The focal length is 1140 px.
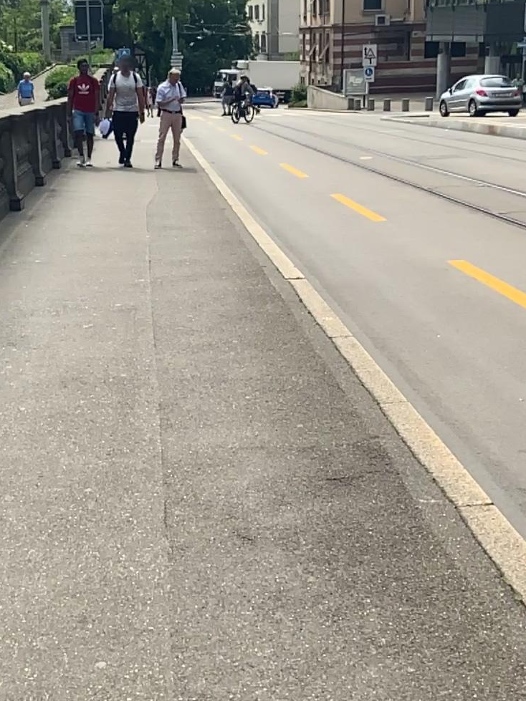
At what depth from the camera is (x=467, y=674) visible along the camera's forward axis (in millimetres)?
2869

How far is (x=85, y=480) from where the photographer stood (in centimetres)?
408

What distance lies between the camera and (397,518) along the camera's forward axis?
3856 millimetres

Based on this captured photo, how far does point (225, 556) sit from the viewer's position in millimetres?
3511

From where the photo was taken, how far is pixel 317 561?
350cm

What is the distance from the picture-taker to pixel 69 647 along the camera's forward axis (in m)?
2.91

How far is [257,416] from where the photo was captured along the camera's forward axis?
484 centimetres

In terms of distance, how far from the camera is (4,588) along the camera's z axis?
3232 mm

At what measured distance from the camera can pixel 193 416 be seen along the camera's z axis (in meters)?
4.81
